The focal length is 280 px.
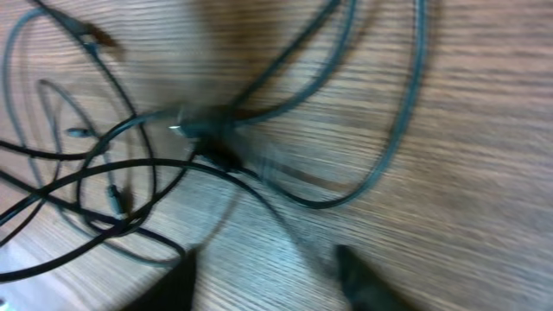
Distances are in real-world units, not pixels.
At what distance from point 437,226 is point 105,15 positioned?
0.709ft

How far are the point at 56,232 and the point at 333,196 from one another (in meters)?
0.320

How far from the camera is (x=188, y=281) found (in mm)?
71

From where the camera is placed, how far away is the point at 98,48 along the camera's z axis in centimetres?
18.7

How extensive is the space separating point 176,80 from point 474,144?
0.473ft

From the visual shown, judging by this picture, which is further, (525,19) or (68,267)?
(68,267)

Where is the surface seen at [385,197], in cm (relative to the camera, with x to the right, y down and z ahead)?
(4.6, 1.8, 11.5)

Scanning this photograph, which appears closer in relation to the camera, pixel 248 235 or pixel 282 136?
pixel 282 136

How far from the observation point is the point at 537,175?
9.0cm

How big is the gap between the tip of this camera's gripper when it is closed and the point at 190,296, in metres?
0.030

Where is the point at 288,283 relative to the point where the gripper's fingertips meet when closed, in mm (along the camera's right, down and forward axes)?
(8, 36, 59)

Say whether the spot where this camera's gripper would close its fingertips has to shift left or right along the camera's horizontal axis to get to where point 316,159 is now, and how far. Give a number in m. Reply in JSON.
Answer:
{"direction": "right", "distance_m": 0.020}

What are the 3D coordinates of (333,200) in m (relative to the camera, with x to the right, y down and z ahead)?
(0.027, 0.021, 0.128)

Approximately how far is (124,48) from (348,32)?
14.0 centimetres

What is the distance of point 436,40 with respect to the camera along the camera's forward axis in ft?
0.308

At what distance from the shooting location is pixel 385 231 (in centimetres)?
11.9

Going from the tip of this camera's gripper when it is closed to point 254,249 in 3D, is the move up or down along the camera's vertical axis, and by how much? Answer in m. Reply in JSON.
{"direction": "down", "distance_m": 0.019}

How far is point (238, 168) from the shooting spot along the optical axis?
0.150m

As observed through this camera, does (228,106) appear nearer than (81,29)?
Yes

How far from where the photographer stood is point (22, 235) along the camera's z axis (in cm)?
36.0

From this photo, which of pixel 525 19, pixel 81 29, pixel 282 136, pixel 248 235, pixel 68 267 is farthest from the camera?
pixel 68 267

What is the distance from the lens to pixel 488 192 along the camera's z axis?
9.7 centimetres

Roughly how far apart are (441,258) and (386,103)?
0.215ft

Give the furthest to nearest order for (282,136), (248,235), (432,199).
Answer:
(248,235) > (282,136) > (432,199)

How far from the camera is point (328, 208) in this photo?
0.130 metres

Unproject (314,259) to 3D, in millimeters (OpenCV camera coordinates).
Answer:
(20, 53, 141)

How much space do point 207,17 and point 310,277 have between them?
14.1 cm
